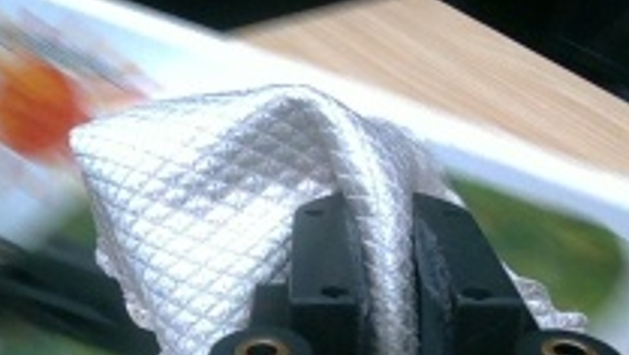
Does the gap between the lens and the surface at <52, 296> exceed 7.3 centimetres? yes
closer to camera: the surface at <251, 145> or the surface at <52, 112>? The nearer one is the surface at <251, 145>.
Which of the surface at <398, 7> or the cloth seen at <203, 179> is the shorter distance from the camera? Going with the cloth seen at <203, 179>.
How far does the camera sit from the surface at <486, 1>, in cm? The surface at <486, 1> sits about 154.5 centimetres away.
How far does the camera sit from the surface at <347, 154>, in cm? I'd estimate 10.0 centimetres.
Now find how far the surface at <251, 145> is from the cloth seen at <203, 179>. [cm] It comes to 0.9 centimetres.
